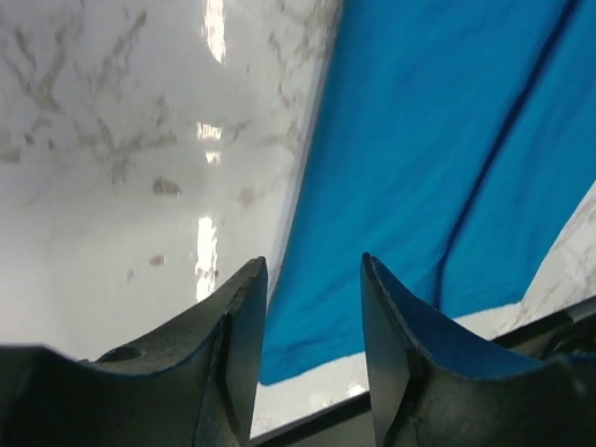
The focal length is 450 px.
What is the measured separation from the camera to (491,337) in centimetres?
41.1

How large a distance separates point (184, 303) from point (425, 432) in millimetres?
151

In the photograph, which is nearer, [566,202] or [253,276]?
[253,276]

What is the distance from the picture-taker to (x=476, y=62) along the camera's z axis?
0.584 ft

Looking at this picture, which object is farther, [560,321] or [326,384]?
[560,321]

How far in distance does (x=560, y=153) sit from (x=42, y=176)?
0.835 feet

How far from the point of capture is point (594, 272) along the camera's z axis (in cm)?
42.9

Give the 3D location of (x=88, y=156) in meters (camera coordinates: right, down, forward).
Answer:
(-0.063, -0.020, 0.137)

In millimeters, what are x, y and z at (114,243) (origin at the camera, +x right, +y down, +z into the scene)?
(-64, 7, 162)

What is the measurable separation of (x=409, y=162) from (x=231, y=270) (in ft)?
0.30

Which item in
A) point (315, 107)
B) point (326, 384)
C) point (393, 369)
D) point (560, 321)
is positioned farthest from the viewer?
point (560, 321)

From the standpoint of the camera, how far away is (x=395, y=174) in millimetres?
201

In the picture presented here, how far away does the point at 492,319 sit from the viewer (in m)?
0.38

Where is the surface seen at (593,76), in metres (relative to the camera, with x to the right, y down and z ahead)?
(0.147, -0.073, 0.216)

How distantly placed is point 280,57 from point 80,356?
0.14 meters

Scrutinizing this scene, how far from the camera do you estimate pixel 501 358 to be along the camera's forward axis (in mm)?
66

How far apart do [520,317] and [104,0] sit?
41.6 centimetres

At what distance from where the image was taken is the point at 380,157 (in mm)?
190

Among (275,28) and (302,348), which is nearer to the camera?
(275,28)

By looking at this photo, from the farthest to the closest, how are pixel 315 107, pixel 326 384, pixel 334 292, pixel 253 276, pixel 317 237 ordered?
1. pixel 326 384
2. pixel 334 292
3. pixel 317 237
4. pixel 315 107
5. pixel 253 276

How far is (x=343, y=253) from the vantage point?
0.716 ft

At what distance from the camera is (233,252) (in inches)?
7.52

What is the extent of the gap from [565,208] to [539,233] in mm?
24
